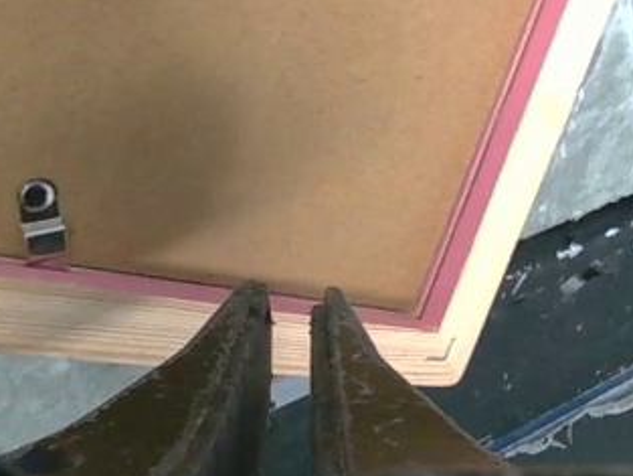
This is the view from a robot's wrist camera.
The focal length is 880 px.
[INFO] the spot at pixel column 365, row 175 range from camera (millimetres): 203
[INFO] the spot at pixel column 304, row 314 range from camera (millimetres): 199
[INFO] the spot at pixel column 346, row 235 range from camera (millimetres): 207
[INFO] the spot at pixel column 96, row 9 range from camera (millimetres): 158
